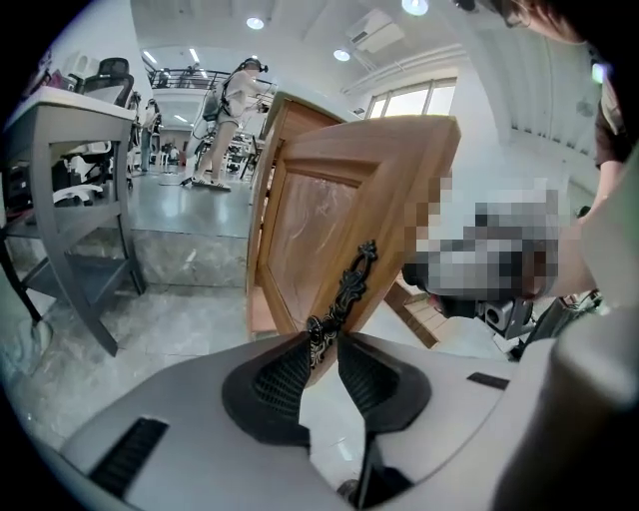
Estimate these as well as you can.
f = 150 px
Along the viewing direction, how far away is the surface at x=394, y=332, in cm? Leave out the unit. 86.4
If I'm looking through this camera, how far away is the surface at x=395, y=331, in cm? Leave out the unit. 87.4
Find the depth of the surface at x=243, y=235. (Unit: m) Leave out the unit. 0.721
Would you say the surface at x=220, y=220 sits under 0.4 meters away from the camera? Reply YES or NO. NO
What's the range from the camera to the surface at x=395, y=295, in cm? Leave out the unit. 104.3
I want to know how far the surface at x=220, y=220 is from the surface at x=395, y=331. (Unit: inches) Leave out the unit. 51.0
